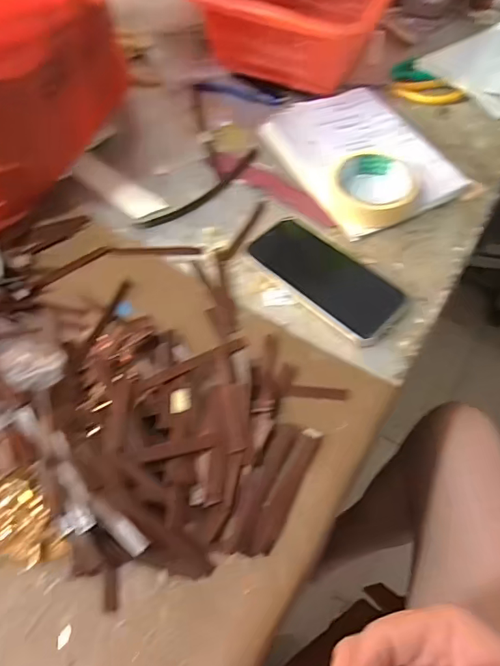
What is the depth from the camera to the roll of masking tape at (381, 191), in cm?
50.2
